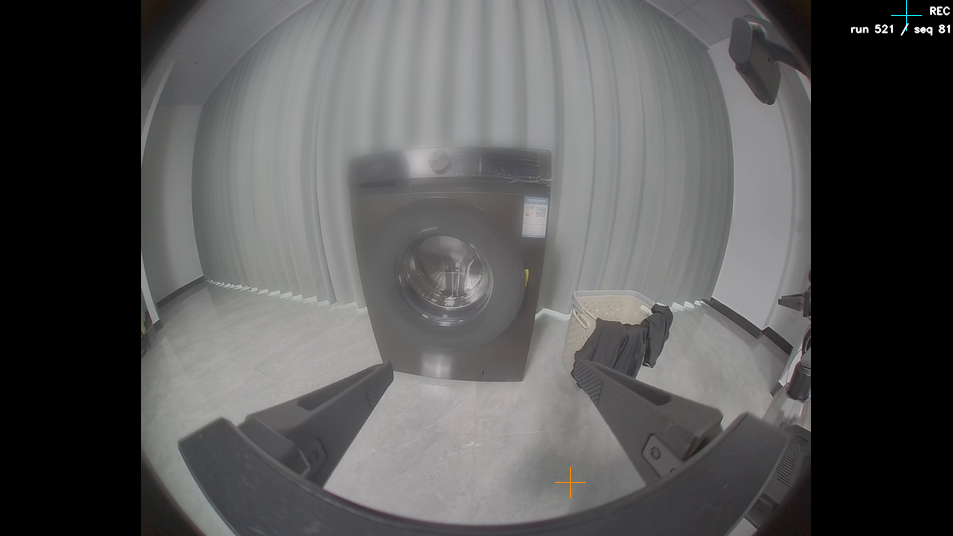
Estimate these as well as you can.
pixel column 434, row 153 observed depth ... 439 millimetres
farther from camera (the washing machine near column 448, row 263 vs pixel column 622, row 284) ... pixel column 622, row 284
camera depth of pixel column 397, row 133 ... 861 millimetres
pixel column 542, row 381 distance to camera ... 706 millimetres
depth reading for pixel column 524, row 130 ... 878 millimetres
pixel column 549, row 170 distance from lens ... 438 millimetres
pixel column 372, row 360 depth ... 788 millimetres
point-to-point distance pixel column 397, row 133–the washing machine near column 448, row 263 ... 830 millimetres
